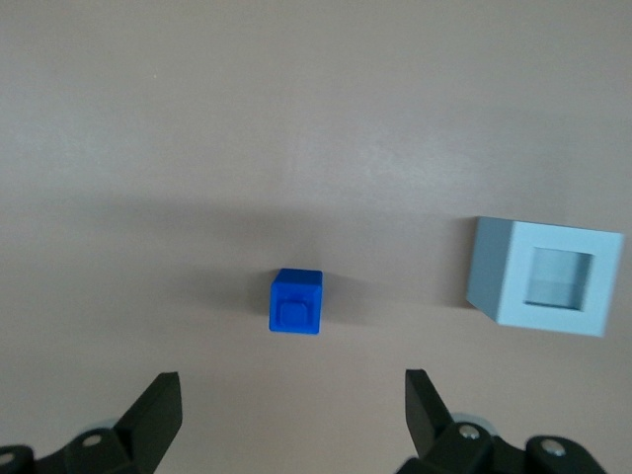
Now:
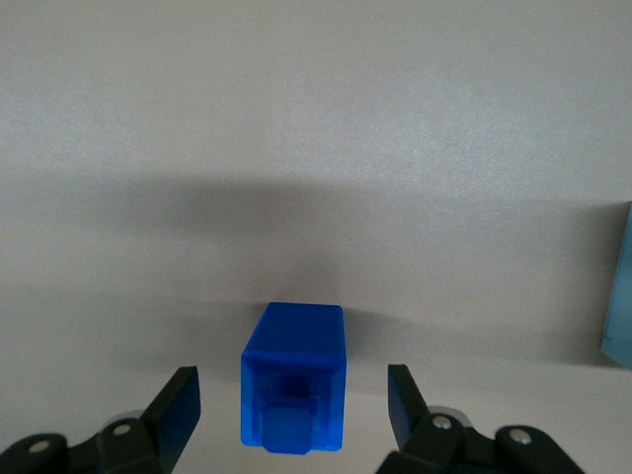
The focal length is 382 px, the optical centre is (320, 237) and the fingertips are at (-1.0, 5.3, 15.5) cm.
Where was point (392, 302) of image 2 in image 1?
[350, 269]
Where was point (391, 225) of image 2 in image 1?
[350, 226]
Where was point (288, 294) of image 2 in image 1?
[292, 264]
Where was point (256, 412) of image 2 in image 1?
[277, 312]
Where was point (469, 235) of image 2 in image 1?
[393, 233]
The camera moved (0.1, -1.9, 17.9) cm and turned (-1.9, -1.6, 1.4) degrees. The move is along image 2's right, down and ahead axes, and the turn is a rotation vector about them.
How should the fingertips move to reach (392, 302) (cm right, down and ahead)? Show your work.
Same point in image 1: (350, 269)
Lens distortion: small
With the camera's turn undone = (350, 269) rotated by (1.9, 1.6, -1.4) degrees = (361, 255)
Shift in y = 255 - 302 = -47 px
Pixels from centre = 255 - 237 = 18 px
Depth = (focal length · move down - pixels from centre · move ahead) / shift = (382 · (-1.9) - 18 · 17.9) / (-47) = (-725.8 - 322.2) / (-47) = -1048 / (-47) = 22.3 cm
Right of the camera = (x - centre x) · depth / focal length = (392 - 320) · 22.3 / 382 = 4.2 cm
Down from the camera = (y - centre y) · depth / focal length = (302 - 237) · 22.3 / 382 = 3.8 cm
Offset = (right, down, depth) - fingertips = (4.2, 3.8, 22.3) - (-1.0, 5.3, 15.5) = (5.2, -1.5, 6.8) cm
Would closing now pinch that exact spot? no
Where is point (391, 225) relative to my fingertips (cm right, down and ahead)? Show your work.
Same point in image 1: (350, 226)
Lens distortion: small
With the camera's turn undone = (350, 226) rotated by (1.9, 1.6, -1.4) degrees = (360, 212)
Shift in x = 360 - 391 = -31 px
Pixels from centre = 360 - 320 = 40 px
Depth = (focal length · move right - pixels from centre · move ahead) / shift = (382 · 0.1 - 40 · 17.9) / (-31) = (38.2 - 716) / (-31) = -677.8 / (-31) = 21.9 cm
Right of the camera = (x - centre x) · depth / focal length = (391 - 320) · 21.9 / 382 = 4.1 cm
Down from the camera = (y - centre y) · depth / focal length = (225 - 237) · 21.9 / 382 = -0.7 cm
Offset = (right, down, depth) - fingertips = (4.1, -0.7, 21.9) - (-1.0, 5.3, 15.5) = (5.1, -6.0, 6.4) cm
Would closing now pinch that exact spot? no
